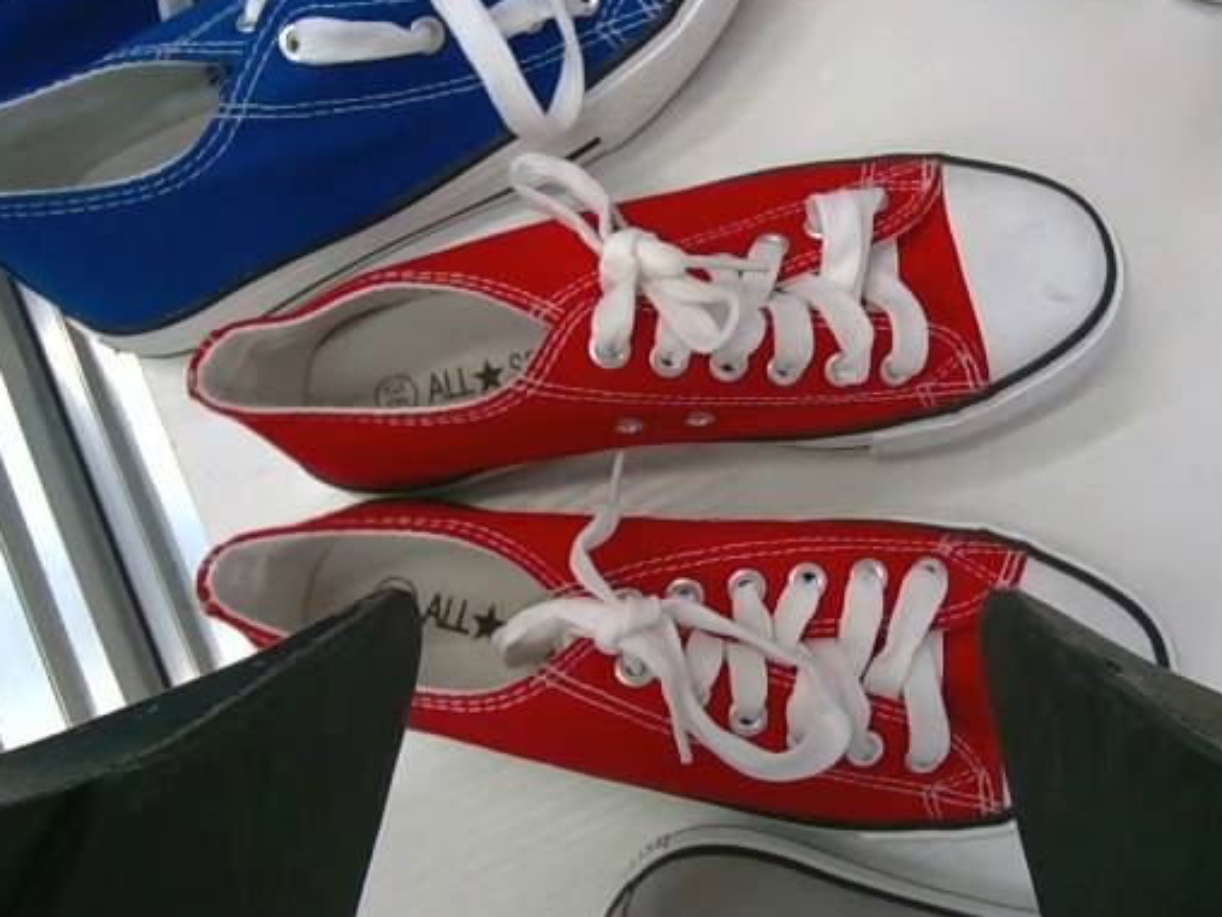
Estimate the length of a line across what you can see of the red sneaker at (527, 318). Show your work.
Actual size ≈ 23.9 cm
Endpoints: (207, 343), (1120, 272)
Apparent size = √((1120 − 207)² + (343 − 272)²) = 916 px
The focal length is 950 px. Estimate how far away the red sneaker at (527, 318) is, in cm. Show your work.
Depth = focal length × actual size ÷ apparent size = 950 × 23.9 ÷ 916 = 24.8 cm
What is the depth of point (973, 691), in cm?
24.3
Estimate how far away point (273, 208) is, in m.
0.264
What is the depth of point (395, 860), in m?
0.282
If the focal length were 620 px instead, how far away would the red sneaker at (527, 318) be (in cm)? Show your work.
Depth = focal length × actual size ÷ apparent size = 620 × 23.9 ÷ 916 = 16.2 cm
